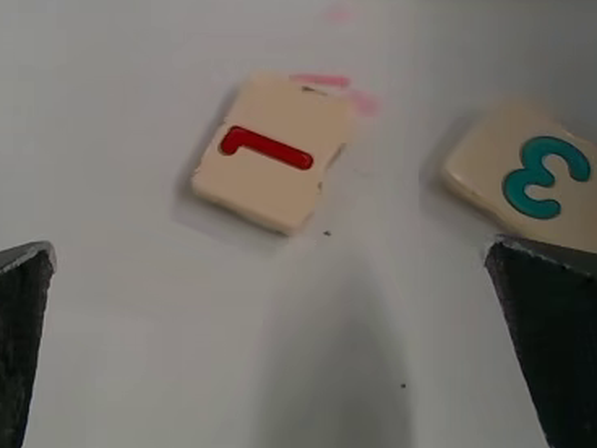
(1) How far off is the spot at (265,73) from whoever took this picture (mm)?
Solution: ~157 millimeters
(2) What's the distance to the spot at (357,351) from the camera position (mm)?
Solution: ~128 millimeters
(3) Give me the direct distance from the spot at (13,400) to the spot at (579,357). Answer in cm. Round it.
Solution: ~7 centimeters
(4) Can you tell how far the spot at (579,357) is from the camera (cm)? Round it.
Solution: ~8 centimeters
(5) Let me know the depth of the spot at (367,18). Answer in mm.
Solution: ~169 millimeters
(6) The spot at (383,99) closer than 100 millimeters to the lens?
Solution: no
